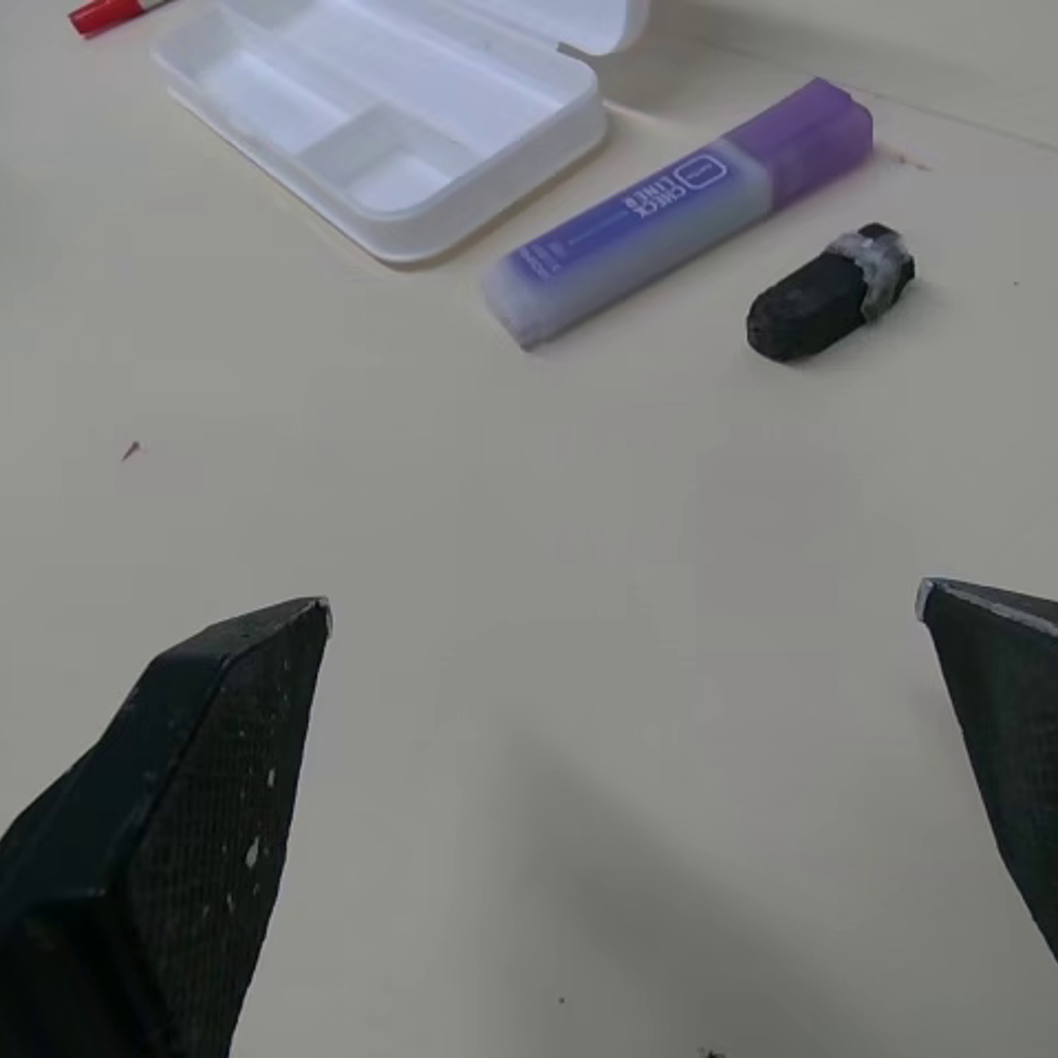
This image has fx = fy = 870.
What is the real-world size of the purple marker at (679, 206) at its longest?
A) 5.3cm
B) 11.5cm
B
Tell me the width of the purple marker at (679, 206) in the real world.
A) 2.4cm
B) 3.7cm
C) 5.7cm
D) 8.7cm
A
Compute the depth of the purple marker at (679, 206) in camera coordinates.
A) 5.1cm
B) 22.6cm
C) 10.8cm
B
